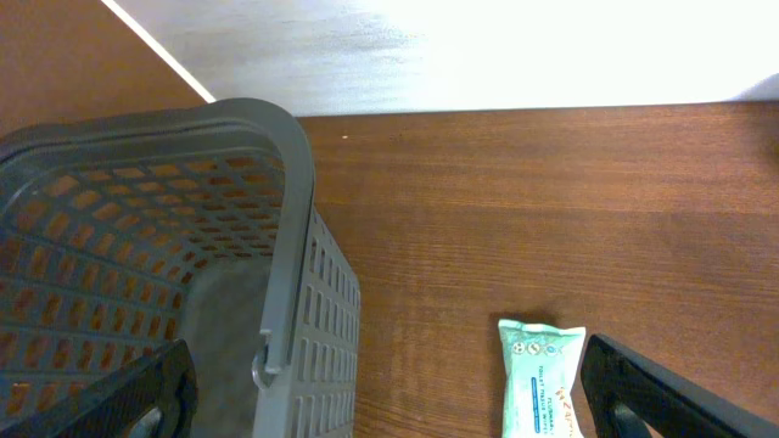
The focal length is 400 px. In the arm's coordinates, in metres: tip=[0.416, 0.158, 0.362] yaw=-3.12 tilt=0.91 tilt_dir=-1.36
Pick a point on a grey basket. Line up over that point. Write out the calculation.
Grey basket: at (168, 245)
Spot straight below the gripper: (470, 392)
Gap right in the picture ≈ -0.329 m
Gap up in the picture ≈ 0.153 m
Picture right, in the arm's axes = (cos(yaw), sin(yaw)) = (cos(-3.12), sin(-3.12)) = (-1.000, -0.022)
Picture up, in the arm's axes = (-sin(yaw), cos(yaw)) = (0.022, -1.000)
Move = gap right × picture right + gap up × picture up = -0.329 × (-1.000, -0.022) + 0.153 × (0.022, -1.000) = (0.332, -0.146) m
Target = tip + move = (0.416, 0.158) + (0.332, -0.146) = (0.748, 0.012) m
Distance to move = √(0.332² + (-0.146)²) = 0.363 m
Lined up already (within 0.02 m)? 0.363 ≥ 0.02, so no
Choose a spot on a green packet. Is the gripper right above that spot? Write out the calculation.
Green packet: at (542, 347)
Spot straight below the gripper: (470, 392)
Gap right in the picture ≈ 0.076 m
Gap up in the picture ≈ 0.041 m
Picture right, in the arm's axes = (cos(yaw), sin(yaw)) = (cos(-3.12), sin(-3.12)) = (-1.000, -0.022)
Picture up, in the arm's axes = (-sin(yaw), cos(yaw)) = (0.022, -1.000)
Move = gap right × picture right + gap up × picture up = 0.076 × (-1.000, -0.022) + 0.041 × (0.022, -1.000) = (-0.075, -0.043) m
Target = tip + move = (0.416, 0.158) + (-0.075, -0.043) = (0.341, 0.115) m
Distance to move = √((-0.075)² + (-0.043)²) = 0.086 m
Lined up (within 0.02 m)? 0.086 ≥ 0.02, so no
